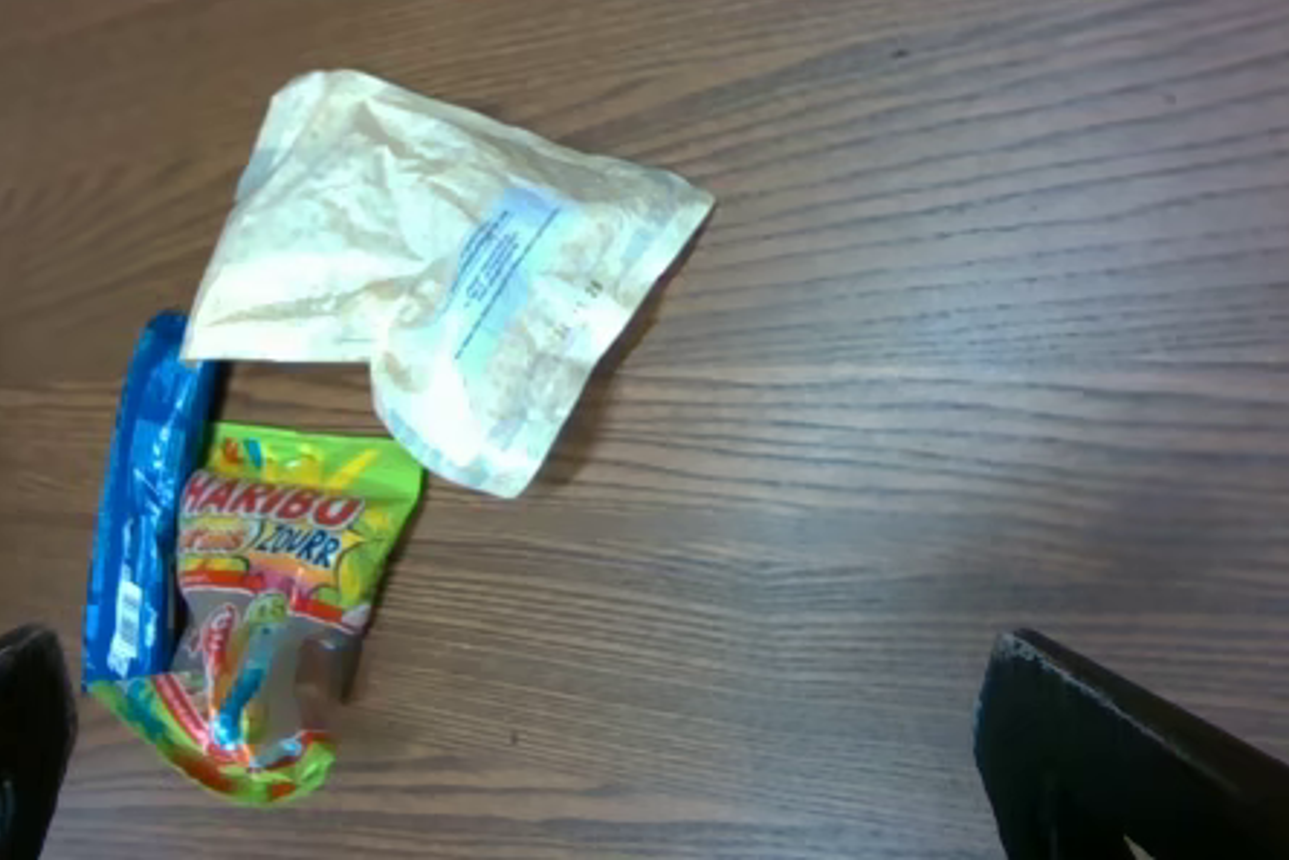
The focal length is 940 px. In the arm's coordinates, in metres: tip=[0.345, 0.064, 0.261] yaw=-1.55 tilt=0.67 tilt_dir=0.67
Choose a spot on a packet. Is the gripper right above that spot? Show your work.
Packet: at (447, 250)
Spot straight below the gripper: (846, 493)
Gap right in the image ≈ -0.145 m
Gap up in the image ≈ 0.093 m
Image right, in the arm's axes = (cos(yaw), sin(yaw)) = (cos(-1.55), sin(-1.55)) = (0.021, -1.000)
Image up, in the arm's axes = (-sin(yaw), cos(yaw)) = (1.000, 0.021)
Move = gap right × image right + gap up × image up = -0.145 × (0.021, -1.000) + 0.093 × (1.000, 0.021) = (0.090, 0.147) m
Target = tip + move = (0.345, 0.064) + (0.090, 0.147) = (0.435, 0.211) m
Distance to move = √(0.090² + 0.147²) = 0.172 m
Lined up (within 0.02 m)? 0.172 ≥ 0.02, so no
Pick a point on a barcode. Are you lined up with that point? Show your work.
Barcode: at (126, 644)
Spot straight below the gripper: (846, 493)
Gap right in the image ≈ -0.340 m
Gap up in the image ≈ -0.086 m
Image right, in the arm's axes = (cos(yaw), sin(yaw)) = (cos(-1.55), sin(-1.55)) = (0.021, -1.000)
Image up, in the arm's axes = (-sin(yaw), cos(yaw)) = (1.000, 0.021)
Move = gap right × image right + gap up × image up = -0.340 × (0.021, -1.000) + (-0.086) × (1.000, 0.021) = (-0.093, 0.338) m
Target = tip + move = (0.345, 0.064) + (-0.093, 0.338) = (0.252, 0.402) m
Distance to move = √((-0.093)² + 0.338²) = 0.351 m
Lined up (within 0.02 m)? 0.351 ≥ 0.02, so no
